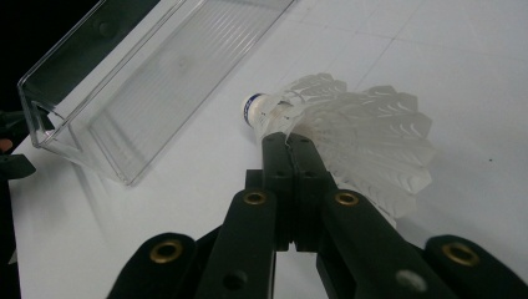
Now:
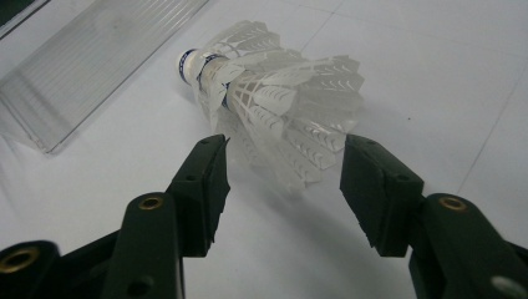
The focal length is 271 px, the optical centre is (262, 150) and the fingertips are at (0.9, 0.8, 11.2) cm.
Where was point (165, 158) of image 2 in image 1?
[227, 195]
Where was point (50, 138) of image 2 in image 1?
[130, 171]
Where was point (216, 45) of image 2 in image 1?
[280, 92]
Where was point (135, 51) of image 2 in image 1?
[198, 87]
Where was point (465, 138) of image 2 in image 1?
out of view
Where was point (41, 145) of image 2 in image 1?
[123, 177]
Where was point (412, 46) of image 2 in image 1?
[492, 73]
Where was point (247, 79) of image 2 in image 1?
[307, 121]
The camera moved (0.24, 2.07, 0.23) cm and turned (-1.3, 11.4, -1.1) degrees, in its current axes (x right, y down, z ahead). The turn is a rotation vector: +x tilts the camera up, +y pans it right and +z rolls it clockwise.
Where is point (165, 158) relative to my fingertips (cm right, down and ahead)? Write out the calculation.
In image 1: (227, 195)
Lens distortion: small
Without the rotation = (227, 195) rotated by (1.3, -11.4, 1.1) degrees = (169, 189)
Parallax in y = 189 - 158 = 31 px
Pixels from centre = 189 - 150 = 39 px
Depth = (focal length * move down - pixels from centre * move ahead) / parallax = (271 * 2.07 - 39 * 0.23) / 31 = (560.97 - 8.97) / 31 = 552 / 31 = 17.8 cm
Right of the camera = (x - centre x) * depth / focal length = (165 - 262) * 17.8 / 271 = -6.4 cm
Down from the camera = (y - centre y) * depth / focal length = (158 - 150) * 17.8 / 271 = 0.5 cm
Offset = (right, down, depth) - fingertips = (-6.4, 0.5, 17.8) - (0.9, 0.8, 11.2) = (-7.3, -0.3, 6.6) cm
Would closing now pinch that exact spot? no
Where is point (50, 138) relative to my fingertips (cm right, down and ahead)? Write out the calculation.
In image 1: (130, 171)
Lens distortion: small
Without the rotation = (130, 171) rotated by (1.3, -11.4, 1.1) degrees = (55, 164)
Parallax in y = 164 - 138 = 26 px
Pixels from centre = 164 - 150 = 14 px
Depth = (focal length * move down - pixels from centre * move ahead) / parallax = (271 * 2.07 - 14 * 0.23) / 26 = (560.97 - 3.22) / 26 = 557.75 / 26 = 21.5 cm
Right of the camera ~ -17.0 cm
Down from the camera ~ -0.9 cm
Offset = (right, down, depth) - fingertips = (-17.0, -0.9, 21.5) - (0.9, 0.8, 11.2) = (-17.9, -1.7, 10.3) cm
Would closing now pinch that exact spot? no
